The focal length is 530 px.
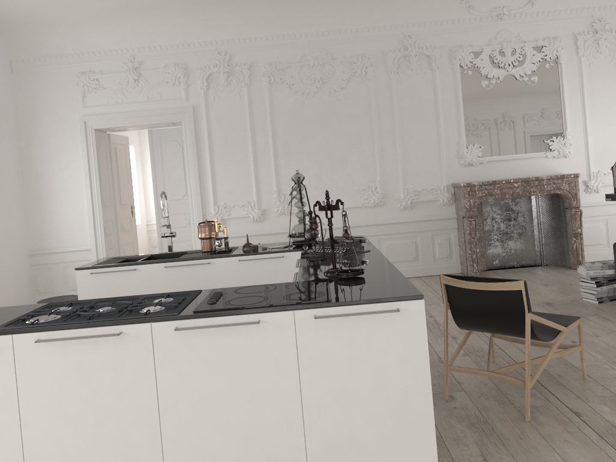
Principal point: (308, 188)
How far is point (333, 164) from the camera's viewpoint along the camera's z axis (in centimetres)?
730

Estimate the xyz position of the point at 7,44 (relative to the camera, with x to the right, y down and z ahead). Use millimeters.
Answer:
(-4073, -1955, 7209)

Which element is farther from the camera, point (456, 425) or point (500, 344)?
point (500, 344)

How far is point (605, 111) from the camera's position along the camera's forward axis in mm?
7265

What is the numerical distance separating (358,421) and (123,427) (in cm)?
104

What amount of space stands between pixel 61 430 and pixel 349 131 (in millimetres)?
5529

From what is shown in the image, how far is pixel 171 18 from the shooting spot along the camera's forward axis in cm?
706

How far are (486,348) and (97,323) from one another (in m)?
3.04

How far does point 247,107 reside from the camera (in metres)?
7.27

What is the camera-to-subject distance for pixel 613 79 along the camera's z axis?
7265 millimetres

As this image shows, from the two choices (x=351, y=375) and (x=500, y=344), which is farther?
(x=500, y=344)

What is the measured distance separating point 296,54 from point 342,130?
3.98 feet

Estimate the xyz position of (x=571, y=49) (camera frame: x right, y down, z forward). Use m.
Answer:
(3.60, -1.90, 7.26)

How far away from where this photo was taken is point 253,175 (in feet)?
23.9

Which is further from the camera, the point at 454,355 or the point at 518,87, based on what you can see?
the point at 518,87

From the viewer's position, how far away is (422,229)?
23.9ft

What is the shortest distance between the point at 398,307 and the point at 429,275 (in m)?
5.15

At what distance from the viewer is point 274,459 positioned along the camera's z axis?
92.5 inches

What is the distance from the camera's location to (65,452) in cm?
235

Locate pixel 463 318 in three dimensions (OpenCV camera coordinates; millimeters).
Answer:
(983, 822, 3362)

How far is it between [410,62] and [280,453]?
590 cm

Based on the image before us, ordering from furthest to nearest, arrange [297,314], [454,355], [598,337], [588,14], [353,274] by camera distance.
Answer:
[588,14] → [598,337] → [454,355] → [353,274] → [297,314]

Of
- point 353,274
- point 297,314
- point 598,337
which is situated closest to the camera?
point 297,314
